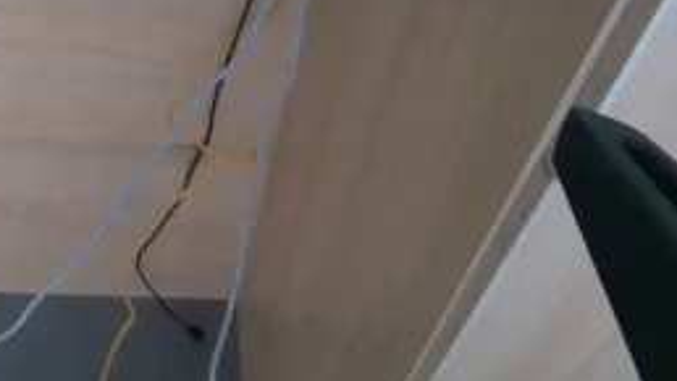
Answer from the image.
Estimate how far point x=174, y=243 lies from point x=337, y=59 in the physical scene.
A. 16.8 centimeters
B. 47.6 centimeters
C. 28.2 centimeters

B. 47.6 centimeters

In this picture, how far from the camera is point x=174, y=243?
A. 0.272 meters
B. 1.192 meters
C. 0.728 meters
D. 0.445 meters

B. 1.192 meters

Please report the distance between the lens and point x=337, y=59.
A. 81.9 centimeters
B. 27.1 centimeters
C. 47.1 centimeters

A. 81.9 centimeters

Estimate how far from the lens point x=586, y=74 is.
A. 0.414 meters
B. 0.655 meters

A. 0.414 meters

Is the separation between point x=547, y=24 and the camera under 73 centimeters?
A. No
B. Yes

B. Yes

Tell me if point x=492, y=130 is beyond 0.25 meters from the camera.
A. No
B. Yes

B. Yes

